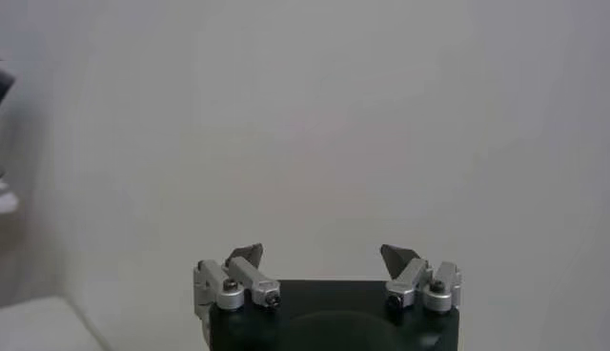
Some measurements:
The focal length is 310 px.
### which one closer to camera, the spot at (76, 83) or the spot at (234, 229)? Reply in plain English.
Should be the spot at (234, 229).

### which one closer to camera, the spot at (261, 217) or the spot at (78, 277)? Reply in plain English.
Should be the spot at (261, 217).

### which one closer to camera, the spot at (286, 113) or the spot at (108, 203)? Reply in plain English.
Should be the spot at (286, 113).

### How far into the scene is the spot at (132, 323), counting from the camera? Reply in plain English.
The spot at (132, 323) sits about 25.1 in away.

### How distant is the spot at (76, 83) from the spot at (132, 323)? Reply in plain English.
Around 24.6 in.

